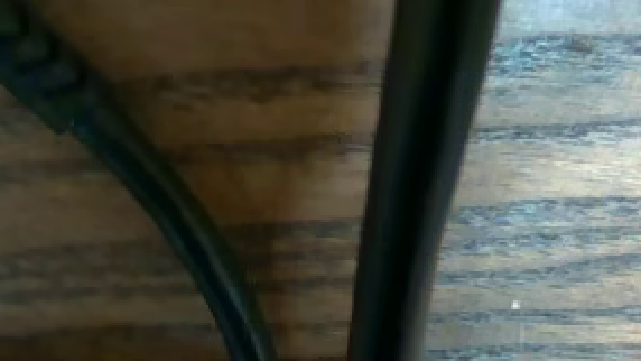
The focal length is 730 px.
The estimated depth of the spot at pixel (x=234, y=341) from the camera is 8 cm.
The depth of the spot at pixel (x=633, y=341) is 9 cm.
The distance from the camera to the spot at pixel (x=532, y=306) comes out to 8 cm.
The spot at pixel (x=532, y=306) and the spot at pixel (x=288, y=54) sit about 4 cm from each other.
